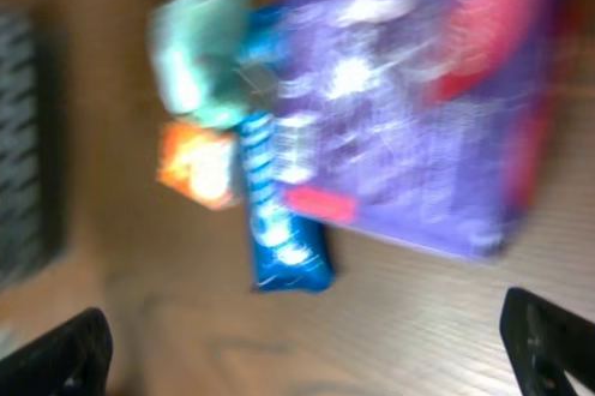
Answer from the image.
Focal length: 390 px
### How deep is the blue pack @ 293,268 relative to the fingertips, in the gripper's pointing direction, in centimetres? Round it. Don't use digits.
thirteen centimetres

### Is the gripper pointing at the blue pack @ 293,268 tightly enough, meaning within 5 centimetres? Return a boolean.
false

